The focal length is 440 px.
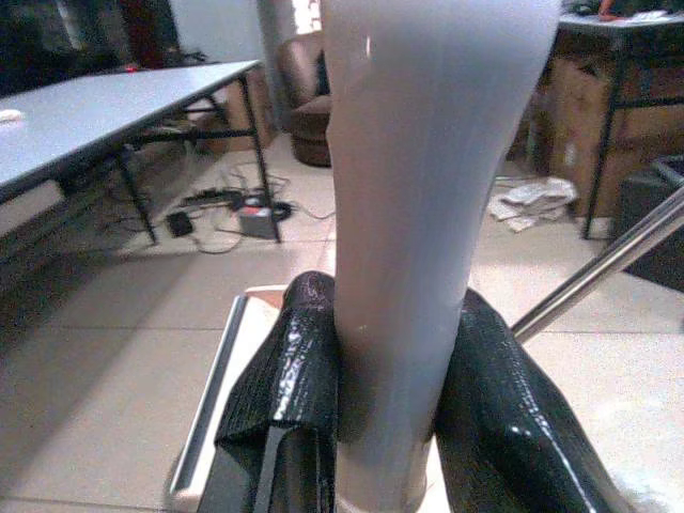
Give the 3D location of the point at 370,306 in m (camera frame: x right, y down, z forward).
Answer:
(0.004, 0.007, 0.063)

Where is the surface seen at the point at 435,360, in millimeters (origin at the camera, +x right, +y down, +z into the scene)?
(14, 16, 69)

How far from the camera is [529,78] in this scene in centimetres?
6.6

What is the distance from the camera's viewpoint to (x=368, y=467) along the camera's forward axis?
83 millimetres

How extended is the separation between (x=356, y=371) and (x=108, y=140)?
0.772m

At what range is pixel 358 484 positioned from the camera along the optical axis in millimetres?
87

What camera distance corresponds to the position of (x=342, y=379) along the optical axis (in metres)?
0.074

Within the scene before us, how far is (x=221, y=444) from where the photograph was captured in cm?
6.3

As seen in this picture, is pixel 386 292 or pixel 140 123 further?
pixel 140 123

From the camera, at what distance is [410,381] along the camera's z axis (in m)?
0.070

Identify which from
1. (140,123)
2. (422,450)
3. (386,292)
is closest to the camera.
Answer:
(386,292)

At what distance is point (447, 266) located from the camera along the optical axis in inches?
2.35

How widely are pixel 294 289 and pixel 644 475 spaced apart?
0.961 metres

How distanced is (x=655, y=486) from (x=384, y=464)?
920 millimetres

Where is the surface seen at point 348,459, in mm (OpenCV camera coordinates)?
(1, 38, 82)

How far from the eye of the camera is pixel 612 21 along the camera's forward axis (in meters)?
1.248

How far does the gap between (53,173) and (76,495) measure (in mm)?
663

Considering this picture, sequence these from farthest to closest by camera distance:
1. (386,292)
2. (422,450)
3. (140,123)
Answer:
1. (140,123)
2. (422,450)
3. (386,292)

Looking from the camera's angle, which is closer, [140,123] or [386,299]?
[386,299]

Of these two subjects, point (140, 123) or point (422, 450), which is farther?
point (140, 123)

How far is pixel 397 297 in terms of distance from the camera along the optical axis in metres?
0.061

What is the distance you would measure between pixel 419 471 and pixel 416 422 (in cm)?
2.0
